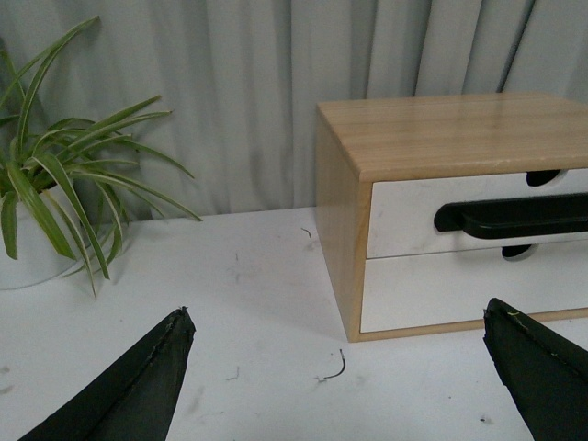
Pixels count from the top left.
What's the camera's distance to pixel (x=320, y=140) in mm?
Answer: ~529 millimeters
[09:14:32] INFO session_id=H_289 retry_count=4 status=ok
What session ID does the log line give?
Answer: The session ID in the log line is H_289.
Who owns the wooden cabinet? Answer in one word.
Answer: Unknown
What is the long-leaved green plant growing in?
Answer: A white pot
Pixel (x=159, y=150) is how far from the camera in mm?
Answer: ~584 millimeters
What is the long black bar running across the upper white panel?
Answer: It looks like a handle on the front of the cabinet.
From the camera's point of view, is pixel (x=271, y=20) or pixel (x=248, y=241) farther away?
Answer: Pixel (x=248, y=241)
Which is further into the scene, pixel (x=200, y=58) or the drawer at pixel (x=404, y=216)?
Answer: Pixel (x=200, y=58)
